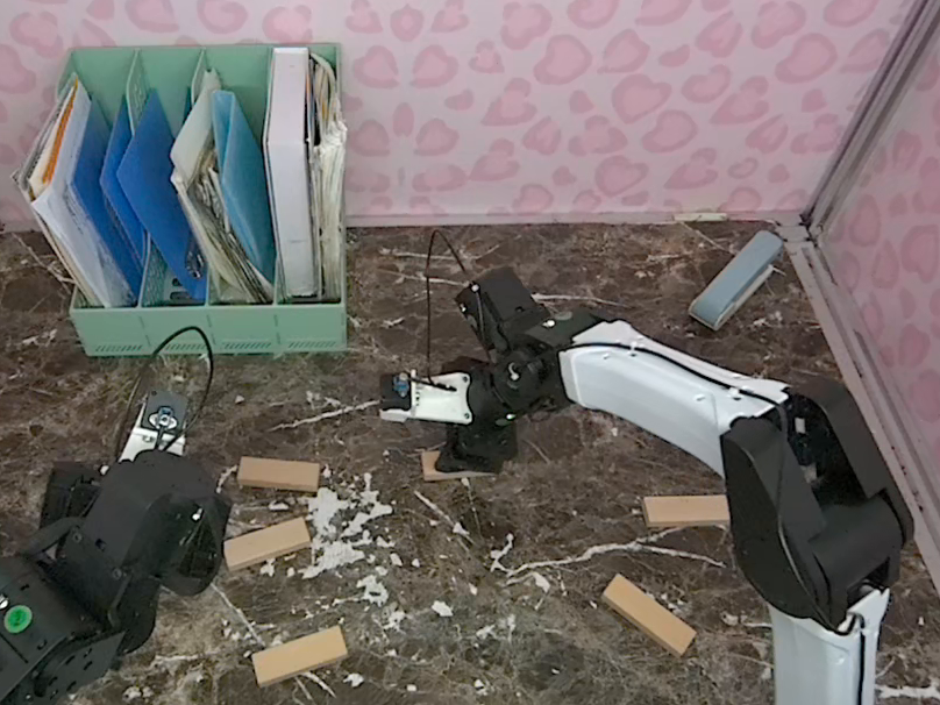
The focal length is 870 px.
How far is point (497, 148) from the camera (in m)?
1.18
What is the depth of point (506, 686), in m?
0.84
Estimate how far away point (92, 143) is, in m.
1.01
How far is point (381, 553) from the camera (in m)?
0.93
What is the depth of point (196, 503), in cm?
54.7
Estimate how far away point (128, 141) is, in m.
1.01
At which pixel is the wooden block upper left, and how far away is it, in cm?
(287, 475), 98.6 cm
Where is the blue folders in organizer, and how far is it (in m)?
(134, 197), 1.008 m
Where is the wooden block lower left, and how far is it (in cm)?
(325, 648), 85.8 cm
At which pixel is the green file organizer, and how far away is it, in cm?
(180, 199), 97.3 cm
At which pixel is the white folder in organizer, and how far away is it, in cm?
(290, 163), 96.1 cm
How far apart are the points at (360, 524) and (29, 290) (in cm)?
56.1
